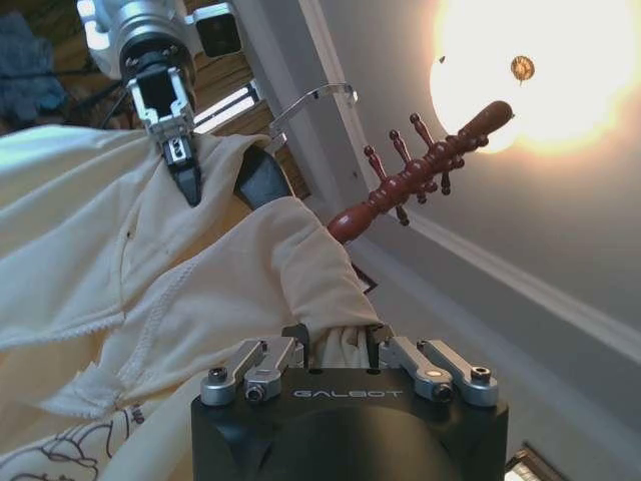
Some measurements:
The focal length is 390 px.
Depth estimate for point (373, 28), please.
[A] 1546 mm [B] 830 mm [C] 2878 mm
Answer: C
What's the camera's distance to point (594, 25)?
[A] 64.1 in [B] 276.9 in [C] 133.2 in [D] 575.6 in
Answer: A
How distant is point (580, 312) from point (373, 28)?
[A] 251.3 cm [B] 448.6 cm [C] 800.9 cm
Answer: A
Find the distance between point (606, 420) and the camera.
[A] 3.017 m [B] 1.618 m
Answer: A
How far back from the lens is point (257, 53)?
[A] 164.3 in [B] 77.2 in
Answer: A
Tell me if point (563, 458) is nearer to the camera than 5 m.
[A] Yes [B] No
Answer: A
